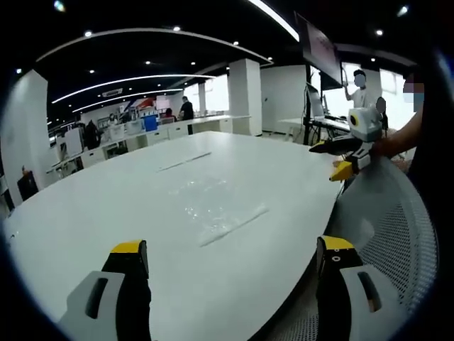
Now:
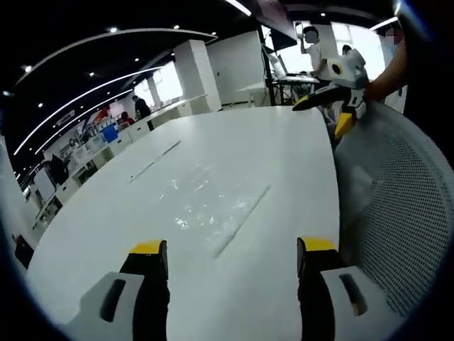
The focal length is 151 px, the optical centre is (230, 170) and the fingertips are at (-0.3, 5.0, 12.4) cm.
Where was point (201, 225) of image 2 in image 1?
[199, 222]
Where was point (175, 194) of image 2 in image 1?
[188, 194]
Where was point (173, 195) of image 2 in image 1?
[186, 195]
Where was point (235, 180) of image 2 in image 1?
[242, 197]
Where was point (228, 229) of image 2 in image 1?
[219, 231]
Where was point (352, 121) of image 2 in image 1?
[353, 170]
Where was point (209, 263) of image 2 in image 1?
[195, 251]
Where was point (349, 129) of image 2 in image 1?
[349, 176]
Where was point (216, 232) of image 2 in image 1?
[208, 230]
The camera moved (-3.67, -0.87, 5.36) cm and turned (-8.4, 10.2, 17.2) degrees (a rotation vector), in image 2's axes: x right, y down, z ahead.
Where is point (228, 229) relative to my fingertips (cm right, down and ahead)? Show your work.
Match in image 1: (219, 231)
Lens distortion: small
Without the rotation = (219, 231) rotated by (8.4, -10.2, -17.2) degrees = (208, 212)
Parallax in x = 208 - 228 = -20 px
Pixels from centre = 208 - 230 = -22 px
Depth = (focal length · move right - pixels from centre · move ahead) / parallax = (151 · (-3.67) - (-22) · 5.36) / (-20) = (-554.17 - (-117.92)) / (-20) = -436.25 / (-20) = 21.8 cm
Right of the camera ≈ -0.3 cm
Down from the camera ≈ 9.1 cm
Offset = (right, down, depth) - fingertips = (-0.3, 9.1, 21.8) - (-0.3, 5.0, 12.4) = (0.0, 4.1, 9.4) cm
Is that point where the fingertips would close? no
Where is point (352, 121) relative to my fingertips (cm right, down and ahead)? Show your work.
Match in image 1: (353, 170)
Lens distortion: too large to triangulate
Depth ≈ 17.5 cm
Right of the camera ≈ 19.9 cm
Down from the camera ≈ -7.9 cm
Offset = (right, down, depth) - fingertips = (19.9, -7.9, 17.5) - (-0.3, 5.0, 12.4) = (20.2, -12.9, 5.1) cm
Is that point where the fingertips would close? no
